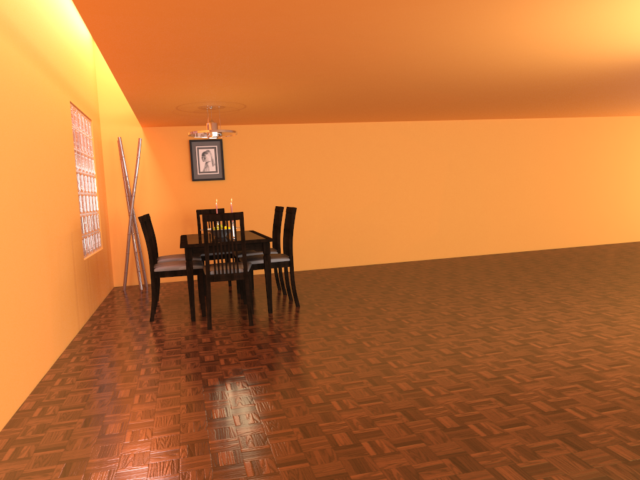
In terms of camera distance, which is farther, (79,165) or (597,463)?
(79,165)

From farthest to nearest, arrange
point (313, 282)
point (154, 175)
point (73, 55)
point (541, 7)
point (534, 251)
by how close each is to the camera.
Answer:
point (534, 251) → point (154, 175) → point (313, 282) → point (73, 55) → point (541, 7)

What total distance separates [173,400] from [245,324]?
1429 mm

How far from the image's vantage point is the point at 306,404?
7.82 ft

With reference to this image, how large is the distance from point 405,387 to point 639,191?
663 cm

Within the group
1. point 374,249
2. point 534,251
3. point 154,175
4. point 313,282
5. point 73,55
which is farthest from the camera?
point 534,251

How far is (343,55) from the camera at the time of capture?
332 cm

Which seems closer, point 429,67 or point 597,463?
point 597,463

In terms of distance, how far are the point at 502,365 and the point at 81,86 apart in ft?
13.7

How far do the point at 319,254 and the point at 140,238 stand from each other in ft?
6.69

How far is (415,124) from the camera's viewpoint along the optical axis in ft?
22.2

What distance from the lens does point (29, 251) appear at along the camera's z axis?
9.45 ft

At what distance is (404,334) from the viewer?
11.3ft

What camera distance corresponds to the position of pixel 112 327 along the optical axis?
4078 millimetres

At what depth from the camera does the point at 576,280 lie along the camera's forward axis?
497 cm

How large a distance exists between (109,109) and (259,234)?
2.50 meters

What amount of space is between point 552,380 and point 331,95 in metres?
2.99

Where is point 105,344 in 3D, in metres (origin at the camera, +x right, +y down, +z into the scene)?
(-1.39, 0.68, 3.58)

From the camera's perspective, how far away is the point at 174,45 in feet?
9.56

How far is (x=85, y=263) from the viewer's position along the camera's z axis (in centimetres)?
446

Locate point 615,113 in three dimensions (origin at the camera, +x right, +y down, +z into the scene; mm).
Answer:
(3774, -1618, 7084)

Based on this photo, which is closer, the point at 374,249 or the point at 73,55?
the point at 73,55

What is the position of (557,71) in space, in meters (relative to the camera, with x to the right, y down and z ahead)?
(1.79, -1.27, 4.16)
